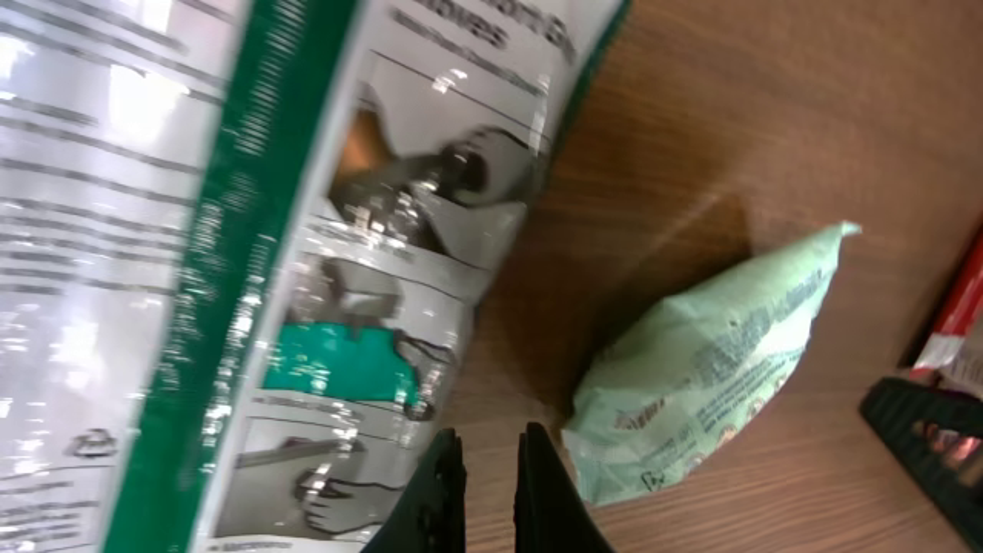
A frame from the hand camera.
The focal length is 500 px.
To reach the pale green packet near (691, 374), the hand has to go right.
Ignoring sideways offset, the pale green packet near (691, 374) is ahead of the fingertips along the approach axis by 6.7 cm.
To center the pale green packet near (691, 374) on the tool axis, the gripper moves 6.8 cm to the right and 3.2 cm down.
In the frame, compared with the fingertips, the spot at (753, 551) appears lower.
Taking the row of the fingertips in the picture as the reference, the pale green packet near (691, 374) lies above it.
